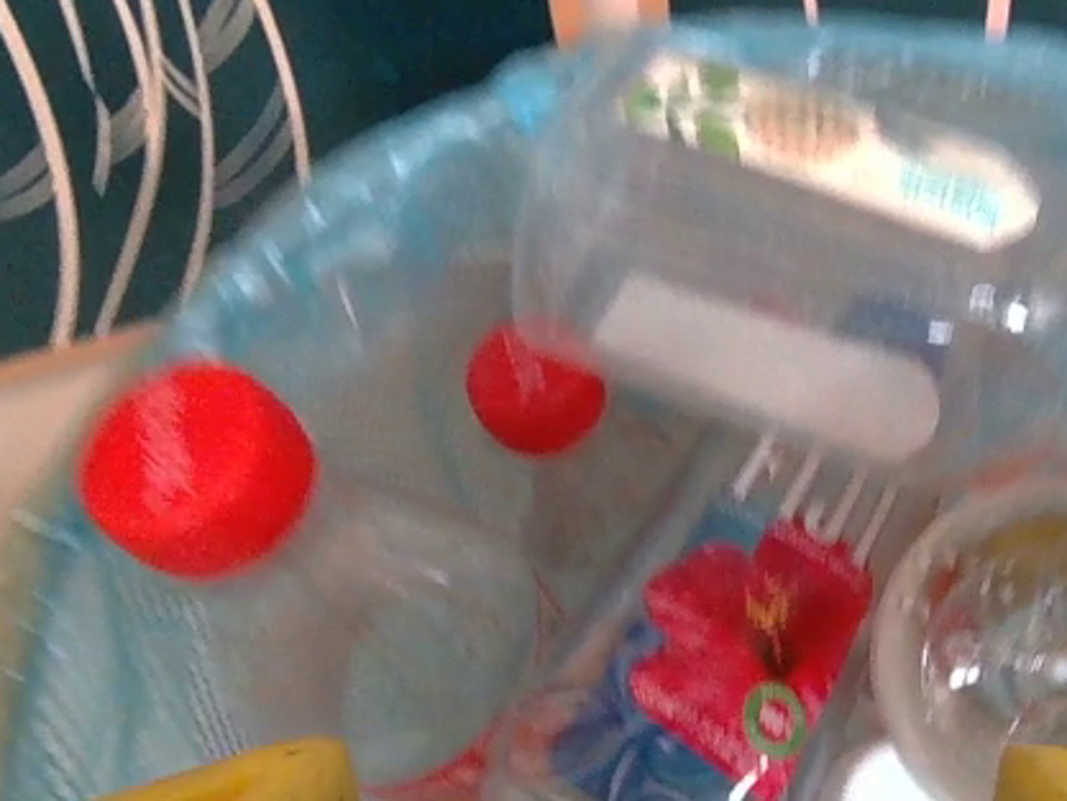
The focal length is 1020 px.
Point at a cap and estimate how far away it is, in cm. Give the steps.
Position in the image: (198, 461)
Edge pixels: (122, 546), (274, 394)
Size in the image = √((274 - 122)² + (546 - 394)²) = 215 px
True size ≈ 3.0 cm
Depth = focal length × true size / size in the image = 1020 × 3.0 / 215 = 14.2 cm
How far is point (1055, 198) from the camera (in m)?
0.186
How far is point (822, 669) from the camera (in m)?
0.186
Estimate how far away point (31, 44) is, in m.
0.317
